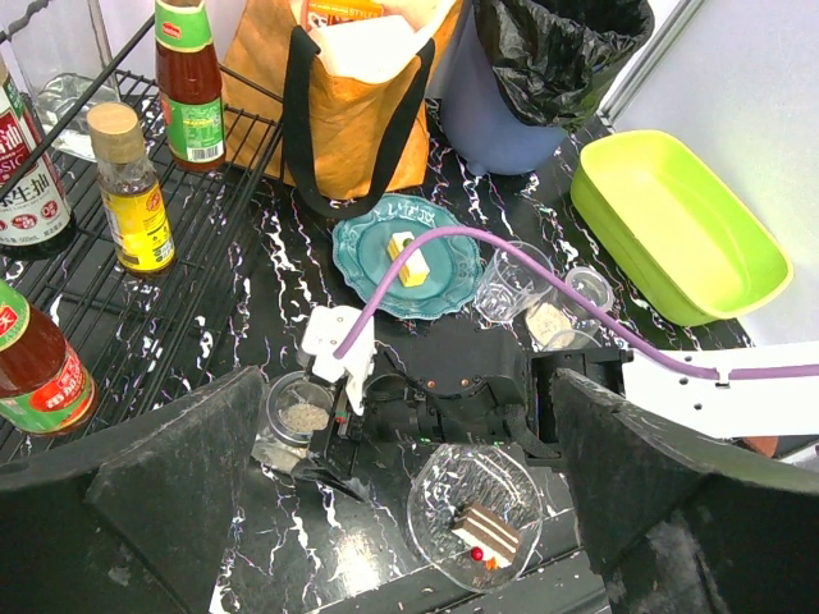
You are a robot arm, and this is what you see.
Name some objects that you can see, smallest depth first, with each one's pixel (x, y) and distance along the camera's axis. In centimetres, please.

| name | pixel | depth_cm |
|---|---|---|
| red sauce bottle | [45, 389] | 29.0 |
| yellow label spice bottle | [128, 182] | 33.5 |
| red sauce bottle | [188, 76] | 40.7 |
| chocolate cake slice | [477, 526] | 51.1 |
| black wire rack | [146, 344] | 53.6 |
| clear glass bowl | [454, 476] | 56.0 |
| yellow butter block | [415, 271] | 63.3 |
| clear plastic cup | [557, 321] | 64.6 |
| teal glass plate | [360, 247] | 67.2 |
| clear plastic cup | [507, 288] | 68.4 |
| blue trash bin | [476, 120] | 73.5 |
| green plastic basin | [691, 247] | 87.2 |

